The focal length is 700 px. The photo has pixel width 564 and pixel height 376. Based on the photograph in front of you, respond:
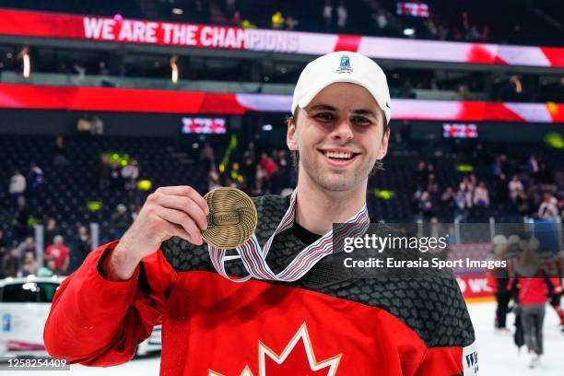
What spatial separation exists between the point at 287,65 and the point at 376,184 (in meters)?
5.24

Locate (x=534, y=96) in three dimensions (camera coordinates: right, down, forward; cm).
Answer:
(773, -281, 2153)

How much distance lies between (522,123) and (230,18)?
31.1 ft

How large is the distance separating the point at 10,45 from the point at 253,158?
6.56 metres

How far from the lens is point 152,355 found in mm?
6645

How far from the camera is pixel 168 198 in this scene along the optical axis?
1.38 m

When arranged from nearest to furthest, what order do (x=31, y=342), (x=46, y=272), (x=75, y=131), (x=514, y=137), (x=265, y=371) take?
1. (x=265, y=371)
2. (x=31, y=342)
3. (x=46, y=272)
4. (x=75, y=131)
5. (x=514, y=137)

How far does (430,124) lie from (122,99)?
936 cm

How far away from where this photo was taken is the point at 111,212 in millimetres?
14234

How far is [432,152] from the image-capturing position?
19172mm

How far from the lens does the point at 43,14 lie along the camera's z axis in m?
17.2

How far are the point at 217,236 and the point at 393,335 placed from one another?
0.49m

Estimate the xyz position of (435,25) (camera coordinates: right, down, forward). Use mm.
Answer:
(5028, -5330, 23000)

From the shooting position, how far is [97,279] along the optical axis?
4.79 ft

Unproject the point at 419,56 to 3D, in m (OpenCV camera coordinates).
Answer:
(4.14, -3.94, 21.08)

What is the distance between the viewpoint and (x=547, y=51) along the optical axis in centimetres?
2191

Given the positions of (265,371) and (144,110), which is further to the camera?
(144,110)

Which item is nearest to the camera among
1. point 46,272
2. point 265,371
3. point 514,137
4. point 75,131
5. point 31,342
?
point 265,371

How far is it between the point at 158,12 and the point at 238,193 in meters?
19.2

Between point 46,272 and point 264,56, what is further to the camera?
point 264,56

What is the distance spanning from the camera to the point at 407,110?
20109 millimetres

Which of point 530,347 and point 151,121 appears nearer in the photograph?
point 530,347

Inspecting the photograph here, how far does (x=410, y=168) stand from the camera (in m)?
18.3
